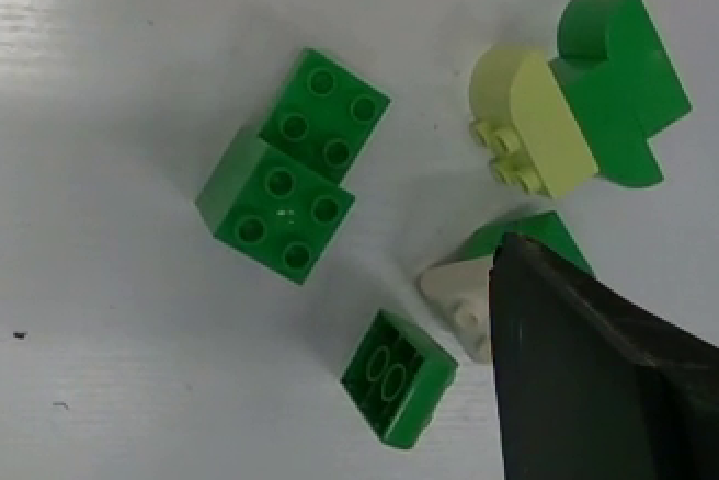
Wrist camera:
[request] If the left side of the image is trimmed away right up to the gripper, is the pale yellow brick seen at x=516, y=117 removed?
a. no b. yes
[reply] a
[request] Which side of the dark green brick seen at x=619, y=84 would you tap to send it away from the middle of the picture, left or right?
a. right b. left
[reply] b
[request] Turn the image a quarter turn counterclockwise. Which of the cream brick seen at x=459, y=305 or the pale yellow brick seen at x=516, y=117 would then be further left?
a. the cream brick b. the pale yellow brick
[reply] b
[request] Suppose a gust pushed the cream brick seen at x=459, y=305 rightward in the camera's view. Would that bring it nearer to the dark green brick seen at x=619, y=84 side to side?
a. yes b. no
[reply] a
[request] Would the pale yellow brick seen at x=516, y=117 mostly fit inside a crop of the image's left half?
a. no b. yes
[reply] a
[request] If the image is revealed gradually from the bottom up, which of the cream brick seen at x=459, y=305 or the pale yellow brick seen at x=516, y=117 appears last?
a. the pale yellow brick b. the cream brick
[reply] a
